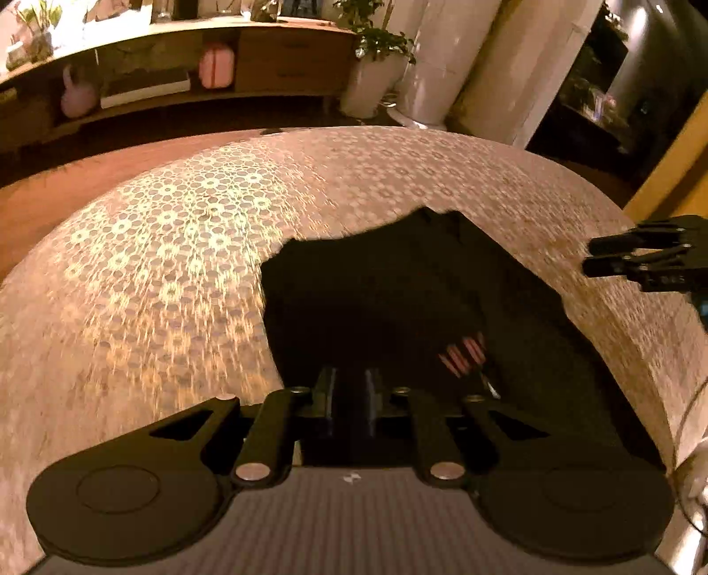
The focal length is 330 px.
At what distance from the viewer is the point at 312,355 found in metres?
0.22

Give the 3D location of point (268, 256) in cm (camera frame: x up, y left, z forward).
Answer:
(3.1, 6.8, 26.8)

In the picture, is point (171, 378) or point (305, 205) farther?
point (305, 205)

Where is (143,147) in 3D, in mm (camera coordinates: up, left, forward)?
(578, 824, 1028)

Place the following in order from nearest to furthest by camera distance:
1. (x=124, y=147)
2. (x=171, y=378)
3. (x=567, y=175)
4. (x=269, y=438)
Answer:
(x=269, y=438) < (x=171, y=378) < (x=567, y=175) < (x=124, y=147)

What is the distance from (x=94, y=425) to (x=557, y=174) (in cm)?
85.3

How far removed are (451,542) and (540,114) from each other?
5.965ft

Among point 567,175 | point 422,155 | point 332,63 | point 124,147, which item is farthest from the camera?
point 332,63

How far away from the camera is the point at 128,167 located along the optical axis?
3.106 feet

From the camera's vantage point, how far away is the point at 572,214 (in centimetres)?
49.2

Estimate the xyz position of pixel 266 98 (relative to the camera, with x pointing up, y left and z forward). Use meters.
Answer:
(0.963, 0.416, 1.390)

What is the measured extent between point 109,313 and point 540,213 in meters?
0.56

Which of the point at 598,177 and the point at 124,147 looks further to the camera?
the point at 598,177

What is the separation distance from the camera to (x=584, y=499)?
0.04 m

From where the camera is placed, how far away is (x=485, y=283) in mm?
300

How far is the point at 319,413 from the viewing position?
87 millimetres

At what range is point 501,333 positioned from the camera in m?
0.27

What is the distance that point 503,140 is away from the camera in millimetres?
1479

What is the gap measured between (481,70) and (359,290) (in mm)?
1788

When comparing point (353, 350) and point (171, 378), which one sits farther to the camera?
point (353, 350)

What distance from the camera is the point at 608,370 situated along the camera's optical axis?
11.02 inches

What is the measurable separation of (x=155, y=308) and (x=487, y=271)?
30.1 centimetres

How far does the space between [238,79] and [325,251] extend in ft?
4.04
